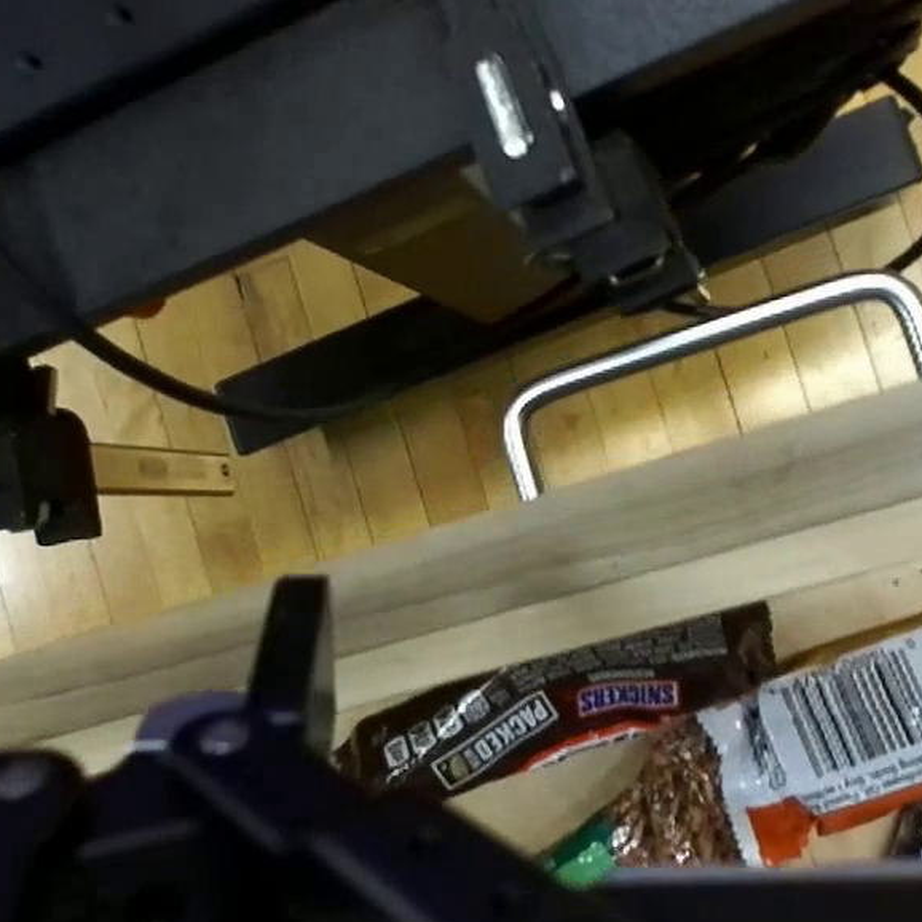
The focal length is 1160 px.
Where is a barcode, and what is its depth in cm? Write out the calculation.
Location: (858, 710)
Edge pixels: (798, 735), (919, 686)
Span in pixels = sqrt((919 - 798)^2 + (735 - 686)^2) = 131 px
Real span ≈ 3.2 cm
Depth = focal length * real span / span in pixels = 1160 * 3.2 / 131 = 28.3 cm
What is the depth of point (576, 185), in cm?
21.2
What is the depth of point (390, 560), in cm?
23.9
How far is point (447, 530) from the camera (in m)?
0.236
